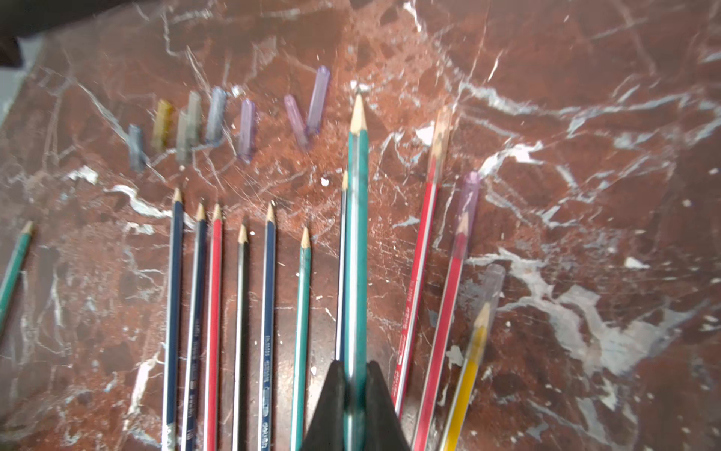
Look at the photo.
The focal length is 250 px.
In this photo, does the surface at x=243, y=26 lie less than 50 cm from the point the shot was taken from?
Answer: yes
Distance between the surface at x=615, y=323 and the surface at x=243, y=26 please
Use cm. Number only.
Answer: 33.6
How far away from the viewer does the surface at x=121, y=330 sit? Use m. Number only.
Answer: 0.205
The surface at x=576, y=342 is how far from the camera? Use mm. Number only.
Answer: 122
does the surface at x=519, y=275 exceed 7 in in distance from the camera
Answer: no
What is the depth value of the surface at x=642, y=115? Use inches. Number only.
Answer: 5.2
